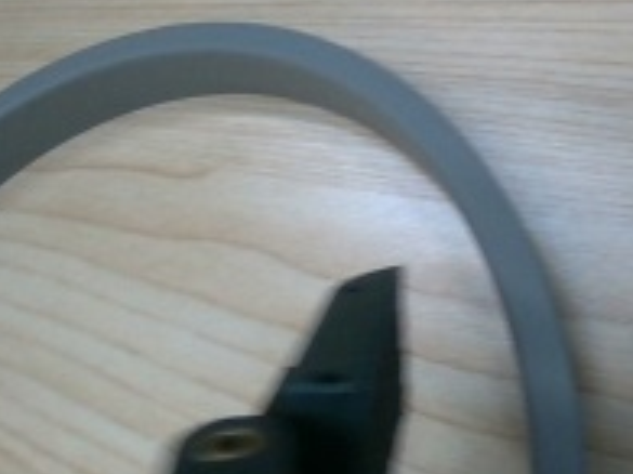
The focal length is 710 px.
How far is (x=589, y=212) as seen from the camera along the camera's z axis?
0.120 meters

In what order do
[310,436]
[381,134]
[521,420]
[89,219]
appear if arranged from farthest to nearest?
1. [89,219]
2. [381,134]
3. [521,420]
4. [310,436]

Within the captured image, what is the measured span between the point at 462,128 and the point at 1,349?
0.122 m

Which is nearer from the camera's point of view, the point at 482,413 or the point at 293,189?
the point at 482,413

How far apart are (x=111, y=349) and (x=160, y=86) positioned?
65mm

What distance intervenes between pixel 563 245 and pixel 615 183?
1.5 cm

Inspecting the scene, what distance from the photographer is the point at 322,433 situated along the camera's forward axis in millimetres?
74

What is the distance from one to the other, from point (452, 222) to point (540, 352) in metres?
0.037

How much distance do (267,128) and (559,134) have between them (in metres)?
0.069

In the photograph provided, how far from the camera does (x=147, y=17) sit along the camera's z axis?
0.208 metres

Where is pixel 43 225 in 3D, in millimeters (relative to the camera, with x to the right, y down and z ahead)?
(-66, -2, 195)

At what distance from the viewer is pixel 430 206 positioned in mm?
138

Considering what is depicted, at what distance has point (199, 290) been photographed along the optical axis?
0.159 metres

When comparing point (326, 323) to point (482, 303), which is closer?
point (326, 323)

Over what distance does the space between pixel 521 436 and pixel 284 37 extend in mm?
99

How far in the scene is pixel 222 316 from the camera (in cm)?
15.3

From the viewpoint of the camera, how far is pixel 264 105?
0.172m

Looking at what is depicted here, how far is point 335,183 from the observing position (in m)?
0.152

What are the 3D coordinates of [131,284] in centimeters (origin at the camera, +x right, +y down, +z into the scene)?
(-4.0, 1.1, 17.1)

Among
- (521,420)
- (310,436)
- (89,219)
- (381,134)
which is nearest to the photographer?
(310,436)

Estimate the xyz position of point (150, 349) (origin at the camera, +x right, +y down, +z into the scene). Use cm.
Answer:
(-3.4, 2.4, 16.0)

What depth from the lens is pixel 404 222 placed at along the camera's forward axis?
0.139 meters

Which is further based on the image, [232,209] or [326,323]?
[232,209]
